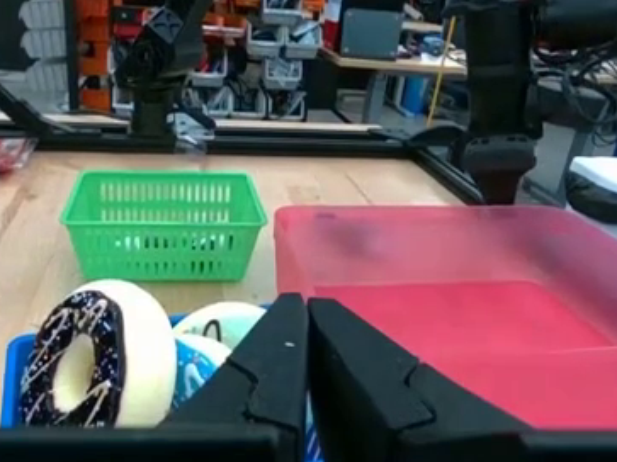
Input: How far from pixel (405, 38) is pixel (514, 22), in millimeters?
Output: About 2500 mm.
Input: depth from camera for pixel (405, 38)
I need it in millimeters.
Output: Roughly 2836 mm.
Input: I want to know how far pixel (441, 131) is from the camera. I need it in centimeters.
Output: It's about 80.9 cm away.
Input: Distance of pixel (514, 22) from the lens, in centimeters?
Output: Pixel (514, 22) sits about 48.9 cm away.
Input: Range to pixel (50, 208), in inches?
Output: It's roughly 20.8 in from the lens.
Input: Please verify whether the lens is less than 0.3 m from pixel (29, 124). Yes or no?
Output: No.
